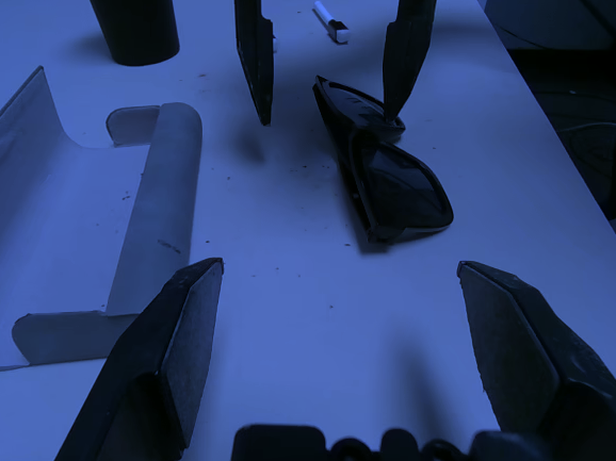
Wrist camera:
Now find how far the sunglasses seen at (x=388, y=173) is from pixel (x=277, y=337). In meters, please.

In the real scene, pixel (x=277, y=337) and the sunglasses seen at (x=388, y=173) are separated by 0.103m, point to point.

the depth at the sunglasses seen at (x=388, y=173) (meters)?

Looking through the camera, the sunglasses seen at (x=388, y=173) is about 0.216m away.

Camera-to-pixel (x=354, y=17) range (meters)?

The distance between the lens and pixel (x=354, y=17) is 0.444m.

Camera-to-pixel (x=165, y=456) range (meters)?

In camera coordinates, pixel (x=165, y=456) has a depth of 0.082m.

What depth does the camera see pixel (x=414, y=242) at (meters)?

Pixel (x=414, y=242) appears at a camera distance of 0.202m.

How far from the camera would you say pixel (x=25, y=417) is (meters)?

Pixel (x=25, y=417) lies at roughly 0.140m from the camera.

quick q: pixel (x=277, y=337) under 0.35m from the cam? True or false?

True

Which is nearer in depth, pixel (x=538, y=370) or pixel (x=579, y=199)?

In this photo, of pixel (x=538, y=370) and pixel (x=579, y=199), the one closer to the camera is pixel (x=538, y=370).

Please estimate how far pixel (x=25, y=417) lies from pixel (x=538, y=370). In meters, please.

In the real scene, pixel (x=25, y=417) and pixel (x=538, y=370) are separated by 0.158m, point to point.

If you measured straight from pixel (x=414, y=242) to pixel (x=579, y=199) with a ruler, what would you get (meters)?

The segment joining pixel (x=414, y=242) and pixel (x=579, y=199) has a length of 0.100m.

